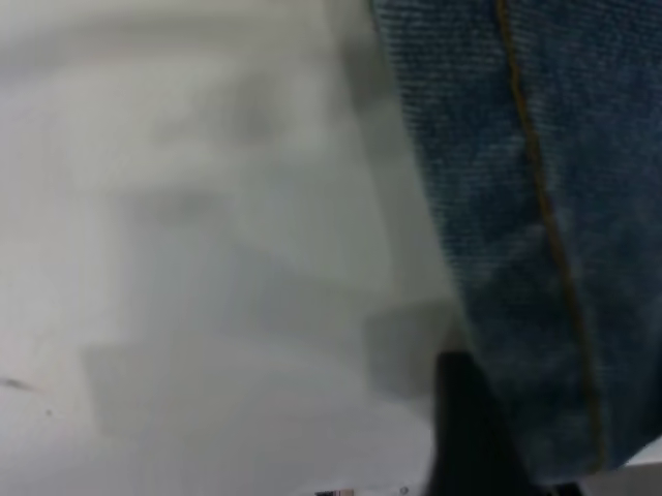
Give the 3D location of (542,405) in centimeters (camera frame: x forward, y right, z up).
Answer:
(12.0, 3.8, -2.8)

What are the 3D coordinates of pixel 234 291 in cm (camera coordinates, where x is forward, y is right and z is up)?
(12.5, -2.0, -0.7)

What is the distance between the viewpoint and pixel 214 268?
12.4 cm

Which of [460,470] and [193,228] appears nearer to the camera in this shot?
[460,470]

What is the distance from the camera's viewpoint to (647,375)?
122 millimetres

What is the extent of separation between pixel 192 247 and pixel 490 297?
0.187 feet

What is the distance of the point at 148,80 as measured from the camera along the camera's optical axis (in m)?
0.112

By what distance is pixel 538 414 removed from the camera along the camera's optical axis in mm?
120

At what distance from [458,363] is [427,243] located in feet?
0.077

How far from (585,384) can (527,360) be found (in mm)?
12

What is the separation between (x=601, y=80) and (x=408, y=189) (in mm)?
38

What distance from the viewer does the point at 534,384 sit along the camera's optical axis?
120 mm

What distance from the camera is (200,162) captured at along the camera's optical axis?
0.384 ft

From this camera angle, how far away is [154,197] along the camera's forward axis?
119 mm

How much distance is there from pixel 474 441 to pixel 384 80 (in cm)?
6.2

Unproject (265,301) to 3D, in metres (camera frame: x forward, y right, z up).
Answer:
(0.126, -0.014, -0.009)

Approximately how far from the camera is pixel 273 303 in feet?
0.414

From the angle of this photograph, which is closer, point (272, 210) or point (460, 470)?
point (460, 470)

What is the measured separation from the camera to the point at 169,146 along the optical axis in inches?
4.57

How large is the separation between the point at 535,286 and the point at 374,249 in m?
0.031
